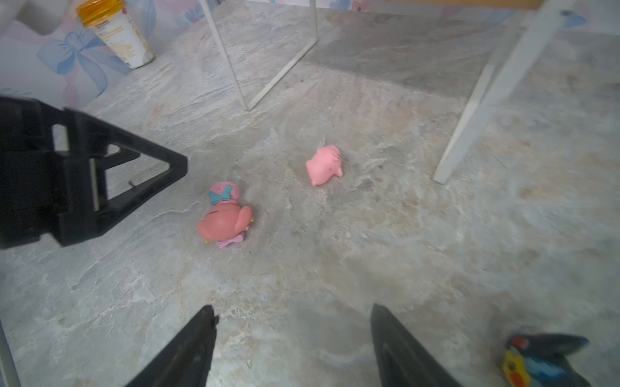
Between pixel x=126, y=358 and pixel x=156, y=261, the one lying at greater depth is pixel x=156, y=261.
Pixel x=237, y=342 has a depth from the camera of 19.4 centimeters.
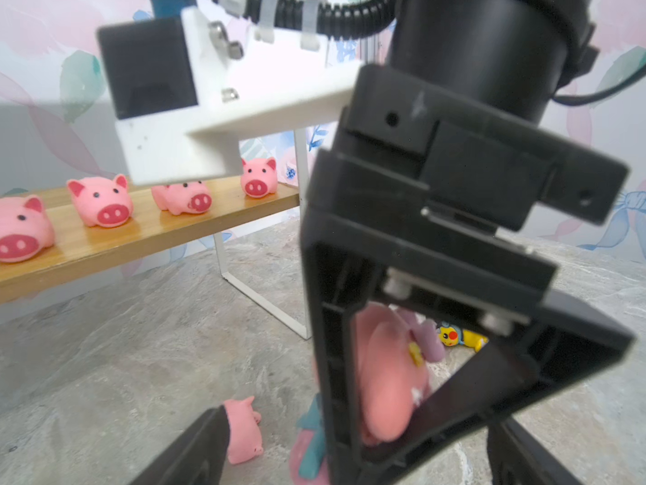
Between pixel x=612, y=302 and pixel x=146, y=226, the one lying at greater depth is pixel x=612, y=302.
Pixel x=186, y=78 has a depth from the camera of 10.0 centimeters.
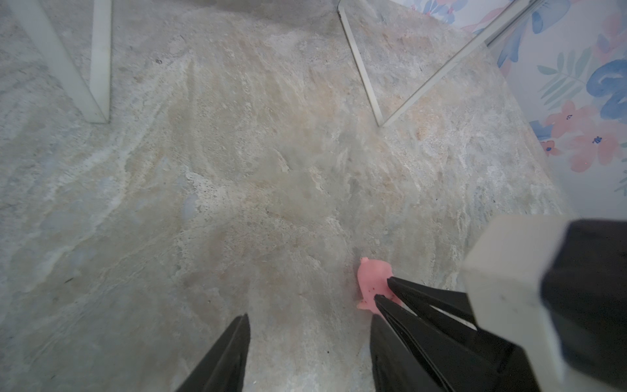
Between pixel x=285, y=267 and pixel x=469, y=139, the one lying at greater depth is pixel x=469, y=139.
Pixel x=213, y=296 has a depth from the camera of 15.6 centimeters.
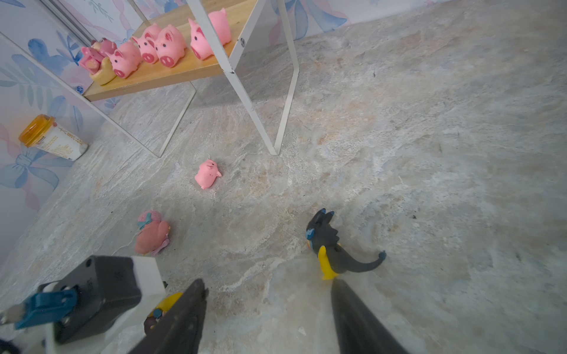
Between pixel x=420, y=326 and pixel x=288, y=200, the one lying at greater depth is pixel x=288, y=200.
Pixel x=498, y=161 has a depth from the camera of 21.8 centimeters.
